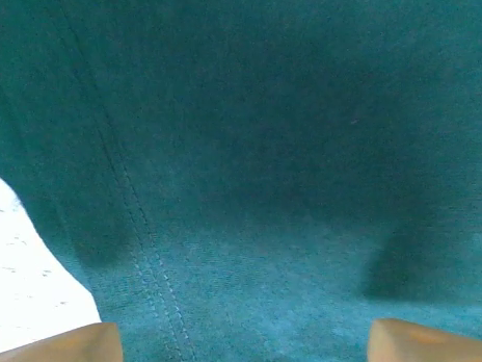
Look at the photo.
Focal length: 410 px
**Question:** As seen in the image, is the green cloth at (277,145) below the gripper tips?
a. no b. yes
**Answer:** a

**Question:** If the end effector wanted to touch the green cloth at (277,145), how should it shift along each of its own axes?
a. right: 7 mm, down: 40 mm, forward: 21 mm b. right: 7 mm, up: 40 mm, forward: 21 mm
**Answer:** b

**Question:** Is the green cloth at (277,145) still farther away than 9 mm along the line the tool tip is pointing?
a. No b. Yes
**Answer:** b

